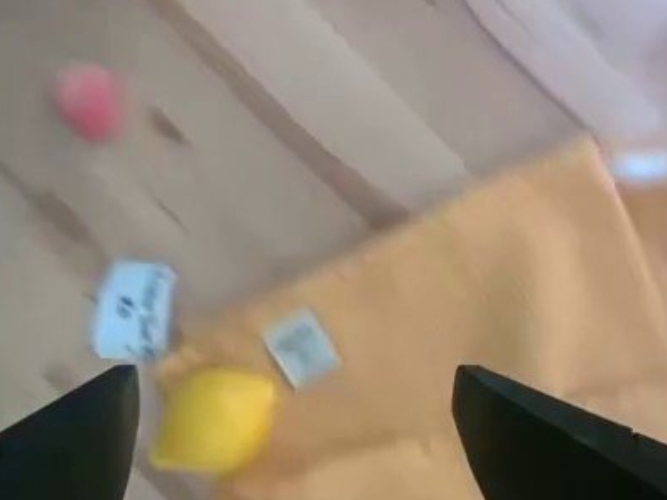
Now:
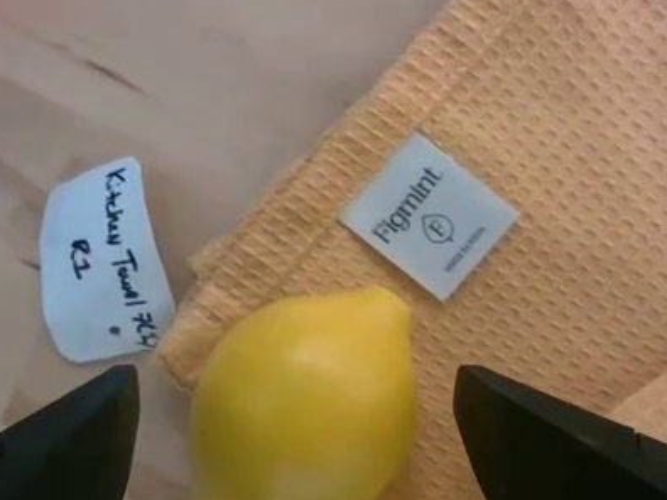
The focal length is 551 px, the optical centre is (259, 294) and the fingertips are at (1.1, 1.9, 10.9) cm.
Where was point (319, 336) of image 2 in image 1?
[236, 393]
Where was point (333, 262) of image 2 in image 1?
[251, 354]
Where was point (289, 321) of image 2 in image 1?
[221, 380]
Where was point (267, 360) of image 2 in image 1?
[206, 395]
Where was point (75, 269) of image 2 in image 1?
[117, 310]
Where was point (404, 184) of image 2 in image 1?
[295, 330]
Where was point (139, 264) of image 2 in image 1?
[154, 321]
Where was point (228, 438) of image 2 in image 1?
[183, 424]
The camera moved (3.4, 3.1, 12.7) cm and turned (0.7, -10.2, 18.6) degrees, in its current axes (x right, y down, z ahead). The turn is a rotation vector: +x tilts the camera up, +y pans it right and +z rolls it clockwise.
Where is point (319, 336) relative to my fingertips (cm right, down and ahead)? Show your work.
In image 1: (236, 393)
Lens distortion: small
Corrected for the turn = (236, 393) rotated by (-0.7, 10.2, -18.6) degrees = (368, 387)
Shift in y = 387 - 336 = 51 px
Pixels from centre = 387 - 294 = 93 px
Depth = (focal length * move down - pixels from centre * move ahead) / shift = (551 * 3.1 - 93 * 12.7) / 51 = (1708.1 - 1181.1) / 51 = 527 / 51 = 10.3 cm
Right of the camera = (x - centre x) * depth / focal length = (319 - 259) * 10.3 / 551 = 1.1 cm
Down from the camera = (y - centre y) * depth / focal length = (336 - 294) * 10.3 / 551 = 0.8 cm
Offset = (right, down, depth) - fingertips = (1.1, 0.8, 10.3) - (1.1, 1.9, 10.9) = (0.0, -1.1, -0.6) cm
Is that point where the fingertips would close? maybe
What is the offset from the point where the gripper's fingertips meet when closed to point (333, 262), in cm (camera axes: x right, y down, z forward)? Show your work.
In image 1: (251, 354)
Lens distortion: small
Corrected for the turn = (251, 354) rotated by (-0.7, 10.2, -18.6) degrees = (369, 345)
Shift in y = 345 - 262 = 83 px
Pixels from centre = 345 - 294 = 51 px
Depth = (focal length * move down - pixels from centre * move ahead) / shift = (551 * 3.1 - 51 * 12.7) / 83 = (1708.1 - 647.7) / 83 = 1060.4 / 83 = 12.8 cm
Right of the camera = (x - centre x) * depth / focal length = (333 - 259) * 12.8 / 551 = 1.7 cm
Down from the camera = (y - centre y) * depth / focal length = (262 - 294) * 12.8 / 551 = -0.7 cm
Offset = (right, down, depth) - fingertips = (1.7, -0.7, 12.8) - (1.1, 1.9, 10.9) = (0.6, -2.6, 1.9) cm
Is that point where the fingertips would close? no
